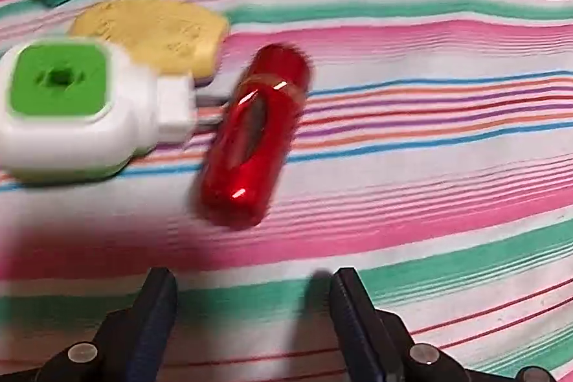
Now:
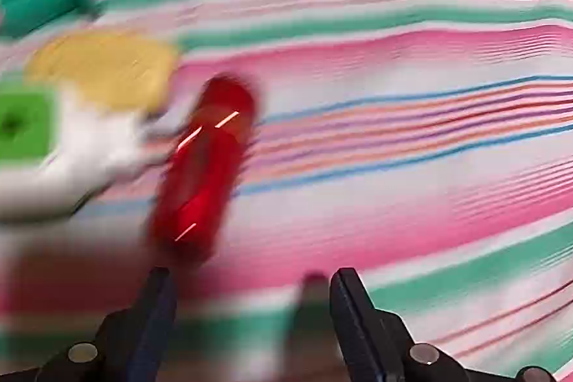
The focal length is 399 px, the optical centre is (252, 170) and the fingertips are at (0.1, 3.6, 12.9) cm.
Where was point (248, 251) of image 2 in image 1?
[295, 218]
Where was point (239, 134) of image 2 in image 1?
[296, 99]
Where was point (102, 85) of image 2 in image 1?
[151, 49]
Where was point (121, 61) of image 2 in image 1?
[170, 27]
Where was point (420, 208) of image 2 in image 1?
[461, 185]
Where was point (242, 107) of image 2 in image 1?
[291, 78]
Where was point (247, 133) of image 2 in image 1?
[300, 102]
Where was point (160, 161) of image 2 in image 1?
[207, 127]
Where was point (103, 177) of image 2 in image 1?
[150, 139]
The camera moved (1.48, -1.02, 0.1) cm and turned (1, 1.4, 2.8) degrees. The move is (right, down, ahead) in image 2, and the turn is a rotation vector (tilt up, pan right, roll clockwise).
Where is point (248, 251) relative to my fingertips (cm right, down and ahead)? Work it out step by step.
Same point in image 1: (295, 218)
Lens distortion: small
With the camera's turn undone = (295, 218) rotated by (-1, -1.4, -2.8) degrees = (288, 223)
Parallax in x = 288 - 248 = 40 px
Pixels from centre = 288 - 252 = 36 px
Depth = (focal length * move right - pixels from centre * move ahead) / parallax = (399 * 1.48 - 36 * 0.1) / 40 = (590.52 - 3.6) / 40 = 586.92 / 40 = 14.7 cm
Right of the camera = (x - centre x) * depth / focal length = (248 - 252) * 14.7 / 399 = -0.1 cm
Down from the camera = (y - centre y) * depth / focal length = (251 - 170) * 14.7 / 399 = 3.0 cm
Offset = (right, down, depth) - fingertips = (-0.1, 3.0, 14.7) - (0.1, 3.6, 12.9) = (-0.2, -0.6, 1.8) cm
Between the fingers? no
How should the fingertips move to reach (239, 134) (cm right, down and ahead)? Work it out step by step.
Same point in image 1: (296, 99)
Lens distortion: small
With the camera's turn undone = (296, 99) rotated by (-1, -1.4, -2.8) degrees = (283, 105)
Parallax in x = 283 - 239 = 44 px
Pixels from centre = 283 - 252 = 31 px
Depth = (focal length * move right - pixels from centre * move ahead) / parallax = (399 * 1.48 - 31 * 0.1) / 44 = (590.52 - 3.1) / 44 = 587.42 / 44 = 13.4 cm
Right of the camera = (x - centre x) * depth / focal length = (239 - 252) * 13.4 / 399 = -0.4 cm
Down from the camera = (y - centre y) * depth / focal length = (134 - 170) * 13.4 / 399 = -1.2 cm
Offset = (right, down, depth) - fingertips = (-0.4, -1.2, 13.4) - (0.1, 3.6, 12.9) = (-0.5, -4.8, 0.5) cm
Between the fingers? no
